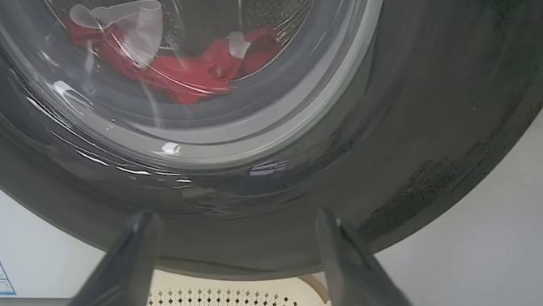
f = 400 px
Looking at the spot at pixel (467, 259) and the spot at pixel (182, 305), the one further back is the spot at pixel (467, 259).
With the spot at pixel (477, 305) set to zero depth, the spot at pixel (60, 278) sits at -19.2cm.
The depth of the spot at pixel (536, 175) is 109.2cm.
